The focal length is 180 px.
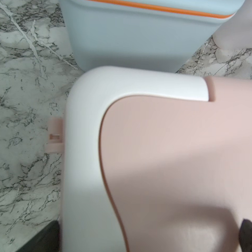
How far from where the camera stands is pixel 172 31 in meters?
0.155

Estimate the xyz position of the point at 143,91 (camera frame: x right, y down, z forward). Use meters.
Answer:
(0.009, -0.016, 0.088)

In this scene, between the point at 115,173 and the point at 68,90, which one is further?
the point at 68,90

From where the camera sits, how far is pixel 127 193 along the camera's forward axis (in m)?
0.081

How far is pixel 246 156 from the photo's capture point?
9.1 cm

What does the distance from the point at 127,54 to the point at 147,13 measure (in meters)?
0.061

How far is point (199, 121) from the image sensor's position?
89mm

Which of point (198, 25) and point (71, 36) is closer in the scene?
point (198, 25)

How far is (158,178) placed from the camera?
0.083 metres

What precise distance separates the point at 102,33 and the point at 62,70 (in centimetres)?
9.6

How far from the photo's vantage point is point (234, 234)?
83 mm

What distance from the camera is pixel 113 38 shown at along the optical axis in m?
0.163

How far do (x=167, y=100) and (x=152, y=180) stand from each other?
3.8 centimetres

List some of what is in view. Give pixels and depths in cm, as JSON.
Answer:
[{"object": "lid", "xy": [202, 159], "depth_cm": 8.7}]

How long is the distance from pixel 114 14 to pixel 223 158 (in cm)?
12.0

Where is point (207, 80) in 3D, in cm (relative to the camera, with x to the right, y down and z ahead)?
(4.8, -2.5, 9.8)

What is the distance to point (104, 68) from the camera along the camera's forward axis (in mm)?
94

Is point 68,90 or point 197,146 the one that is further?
point 68,90
